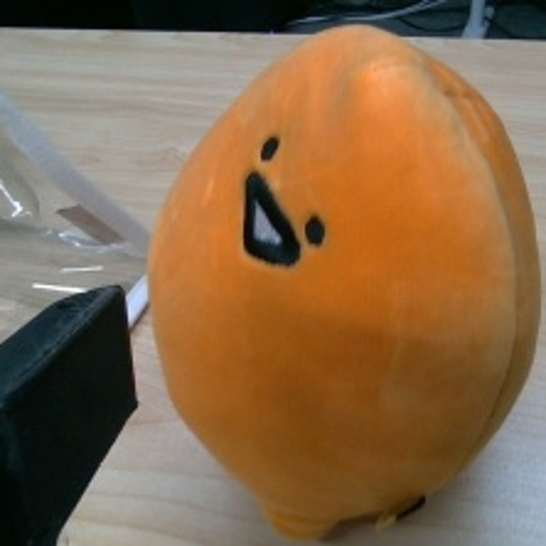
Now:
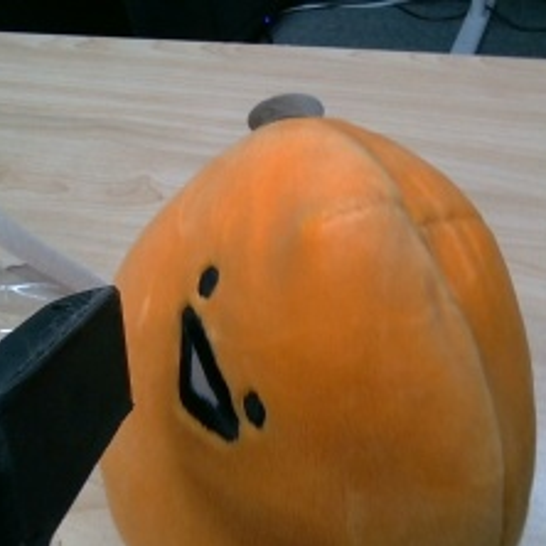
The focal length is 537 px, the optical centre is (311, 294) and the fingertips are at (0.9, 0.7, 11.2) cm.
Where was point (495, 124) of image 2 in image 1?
[497, 96]
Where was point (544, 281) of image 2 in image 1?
out of view
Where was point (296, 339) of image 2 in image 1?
[351, 159]
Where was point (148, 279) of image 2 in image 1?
[211, 167]
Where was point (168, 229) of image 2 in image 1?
[228, 126]
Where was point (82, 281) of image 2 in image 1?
[123, 224]
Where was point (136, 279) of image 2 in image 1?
[198, 171]
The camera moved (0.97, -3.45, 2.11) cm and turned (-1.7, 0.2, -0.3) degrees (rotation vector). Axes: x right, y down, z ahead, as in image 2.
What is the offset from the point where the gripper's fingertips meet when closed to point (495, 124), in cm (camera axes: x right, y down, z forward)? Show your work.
Match in image 1: (497, 96)
Lens distortion: small
Corrected for the turn = (497, 96) rotated by (1.7, -0.2, 0.3) degrees = (498, 79)
Shift in y = 79 - 124 = -45 px
Pixels from centre = 79 - 294 = -215 px
Depth = (focal length × move down - pixels from centre × move ahead) / shift = (537 × (-3.45) - (-215) × 2.11) / (-45) = (-1852.65 - (-453.65)) / (-45) = -1399 / (-45) = 31.1 cm
Right of the camera ≈ 10.8 cm
Down from the camera ≈ -9.9 cm
From the fingertips = (right, down, depth) - fingertips = (10.8, -9.9, 31.1) - (0.9, 0.7, 11.2) = (9.9, -10.6, 19.9) cm
Between the fingers? no
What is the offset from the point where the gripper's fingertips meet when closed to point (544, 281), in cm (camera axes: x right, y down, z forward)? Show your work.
Match in image 1: out of view, so can't triangulate
Depth ≈ 24.1 cm
Right of the camera = (x - centre x) × depth / focal length = (544 - 311) × 24.1 / 537 = 10.5 cm
Down from the camera = (y - centre y) × depth / focal length = (281 - 294) × 24.1 / 537 = -0.6 cm
From the fingertips = (right, down, depth) - fingertips = (10.5, -0.6, 24.1) - (0.9, 0.7, 11.2) = (9.6, -1.3, 12.9) cm
Between the fingers? no
